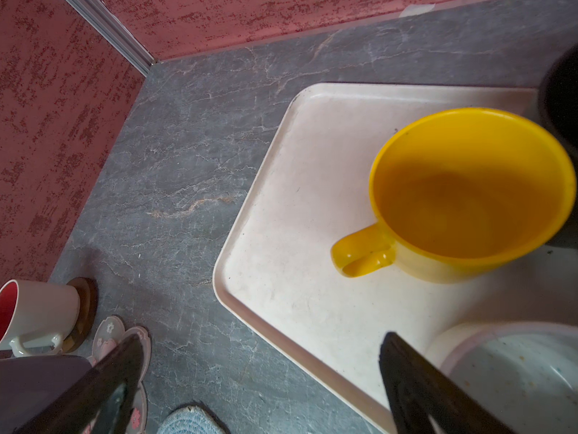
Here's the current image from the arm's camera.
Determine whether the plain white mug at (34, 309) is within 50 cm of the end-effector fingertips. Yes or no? yes
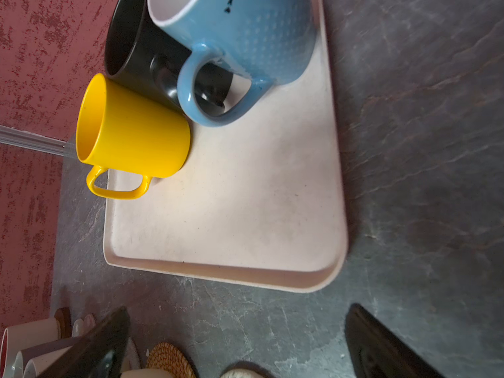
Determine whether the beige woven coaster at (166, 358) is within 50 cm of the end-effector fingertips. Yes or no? yes
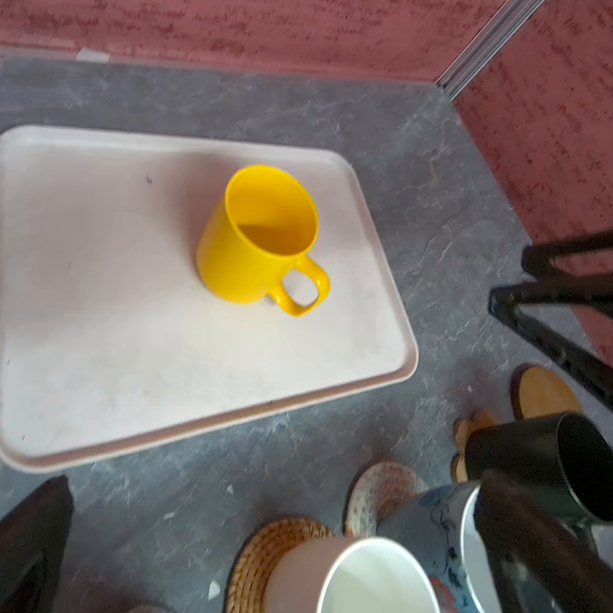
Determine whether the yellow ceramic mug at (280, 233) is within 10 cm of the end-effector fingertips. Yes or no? no
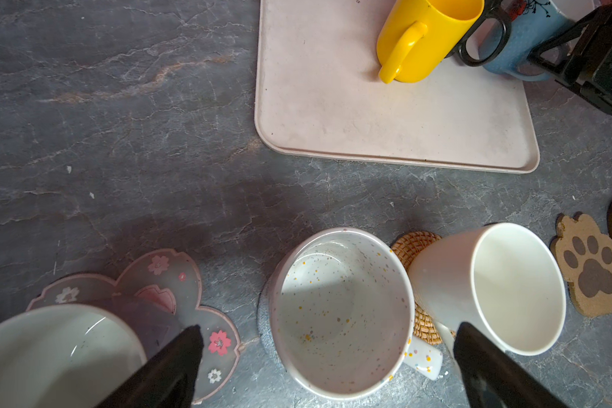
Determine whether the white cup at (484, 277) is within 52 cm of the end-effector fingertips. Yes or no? yes
